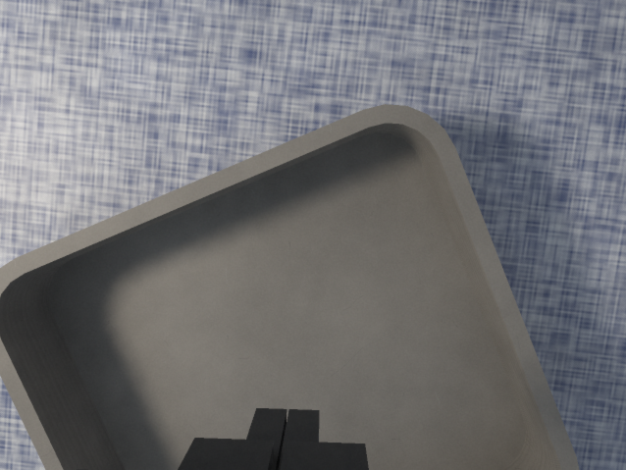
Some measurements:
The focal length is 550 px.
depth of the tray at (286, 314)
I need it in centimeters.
about 28.2cm
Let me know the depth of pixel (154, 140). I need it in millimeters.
about 278mm
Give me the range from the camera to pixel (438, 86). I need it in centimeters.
about 27.1cm
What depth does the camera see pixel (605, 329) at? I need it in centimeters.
about 28.1cm
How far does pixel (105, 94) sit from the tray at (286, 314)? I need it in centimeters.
about 14.5cm
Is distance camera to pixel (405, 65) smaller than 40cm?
yes
